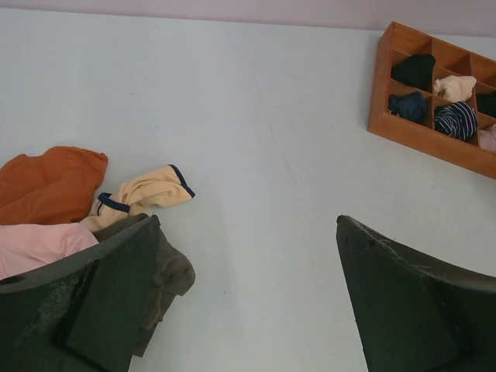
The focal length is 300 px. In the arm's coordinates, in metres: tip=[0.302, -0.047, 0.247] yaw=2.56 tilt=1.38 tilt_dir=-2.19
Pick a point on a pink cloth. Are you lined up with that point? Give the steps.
Pink cloth: pixel (29, 247)
Where the gripper would land if lowered vertically: (213, 297)
Offset right in the image ≈ -0.178 m
Offset up in the image ≈ 0.029 m
Image right, in the arm's axes = (cos(yaw), sin(yaw)) = (cos(2.56), sin(2.56)) = (-0.836, 0.549)
Image up, in the arm's axes = (-sin(yaw), cos(yaw)) = (-0.549, -0.836)
Move = offset right × image right + offset up × image up = -0.178 × (-0.836, 0.549) + 0.029 × (-0.549, -0.836) = (0.133, -0.122) m
Goal = tip + move = (0.302, -0.047) + (0.133, -0.122) = (0.435, -0.169) m
Distance to move = √(0.133² + (-0.122)²) = 0.180 m
Lined up (within 0.02 m)? 0.180 ≥ 0.02, so no
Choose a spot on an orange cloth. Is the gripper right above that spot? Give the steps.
Orange cloth: pixel (47, 189)
Where the gripper would land if lowered vertically: (213, 297)
Offset right in the image ≈ -0.198 m
Offset up in the image ≈ 0.107 m
Image right, in the arm's axes = (cos(yaw), sin(yaw)) = (cos(2.56), sin(2.56)) = (-0.836, 0.549)
Image up, in the arm's axes = (-sin(yaw), cos(yaw)) = (-0.549, -0.836)
Move = offset right × image right + offset up × image up = -0.198 × (-0.836, 0.549) + 0.107 × (-0.549, -0.836) = (0.107, -0.198) m
Goal = tip + move = (0.302, -0.047) + (0.107, -0.198) = (0.409, -0.245) m
Distance to move = √(0.107² + (-0.198)²) = 0.225 m
Lined up (within 0.02 m)? 0.225 ≥ 0.02, so no
